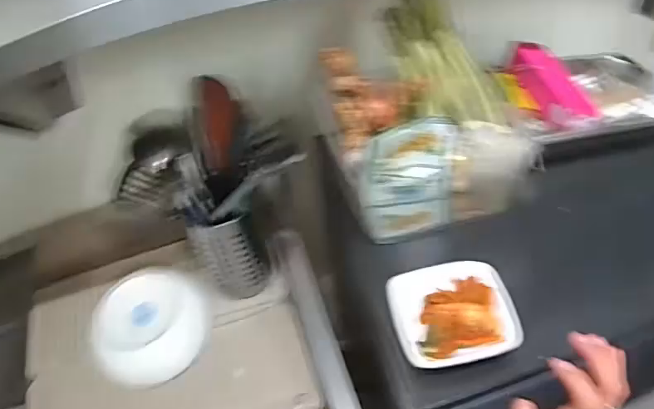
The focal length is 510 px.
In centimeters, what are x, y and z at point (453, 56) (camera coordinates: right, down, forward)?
(13.7, -17.0, 54.7)

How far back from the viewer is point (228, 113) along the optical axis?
74.5 cm

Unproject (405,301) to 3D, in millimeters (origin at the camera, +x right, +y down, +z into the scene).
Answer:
(72, 88, 454)

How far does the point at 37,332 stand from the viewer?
31.45 inches

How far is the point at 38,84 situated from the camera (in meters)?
0.683

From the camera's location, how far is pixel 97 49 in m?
0.735

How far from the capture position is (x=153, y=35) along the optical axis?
2.517ft

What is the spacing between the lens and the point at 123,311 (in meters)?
0.782

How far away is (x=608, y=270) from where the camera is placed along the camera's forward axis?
61.9 centimetres

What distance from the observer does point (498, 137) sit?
0.490 m

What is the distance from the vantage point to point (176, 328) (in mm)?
758

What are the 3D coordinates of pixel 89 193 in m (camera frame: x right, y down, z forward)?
(-0.440, -0.033, 0.869)
